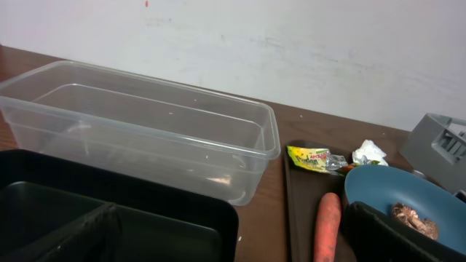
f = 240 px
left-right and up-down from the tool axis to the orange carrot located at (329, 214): 12 centimetres to the right and 15 centimetres down.
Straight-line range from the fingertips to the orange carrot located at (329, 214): 24 centimetres.
